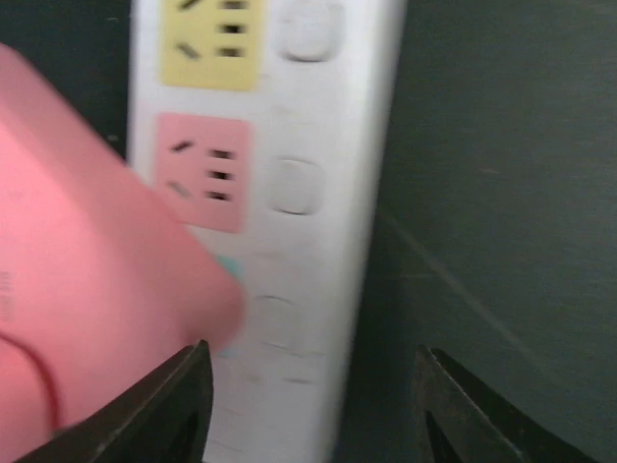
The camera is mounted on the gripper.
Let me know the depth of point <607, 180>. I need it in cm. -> 11.4
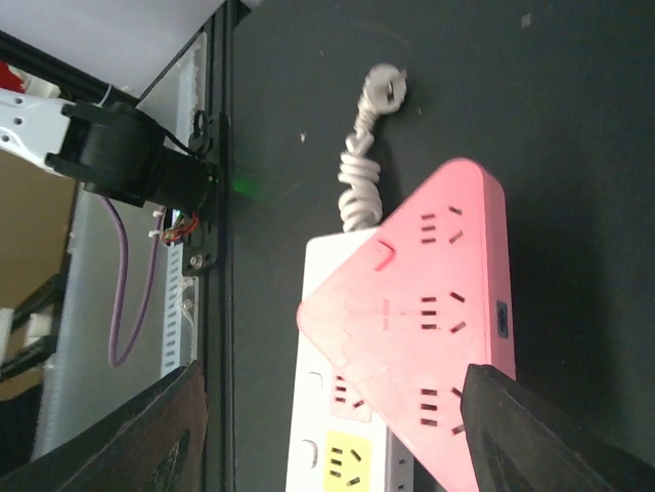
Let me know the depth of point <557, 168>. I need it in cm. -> 22.2
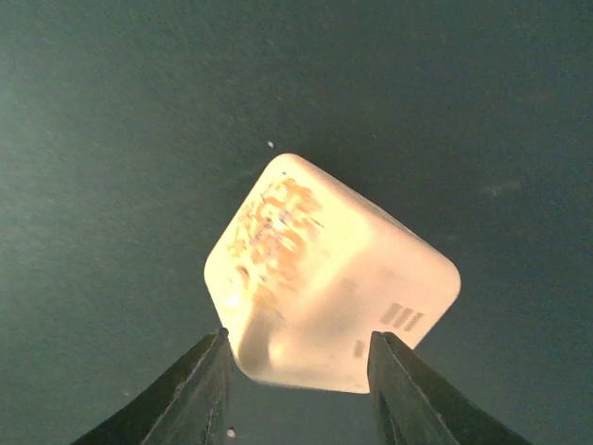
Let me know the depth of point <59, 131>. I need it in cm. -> 13.7
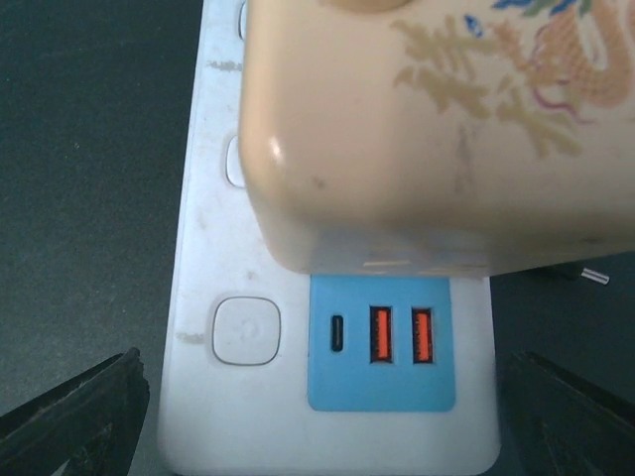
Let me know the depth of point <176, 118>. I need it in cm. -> 13.3
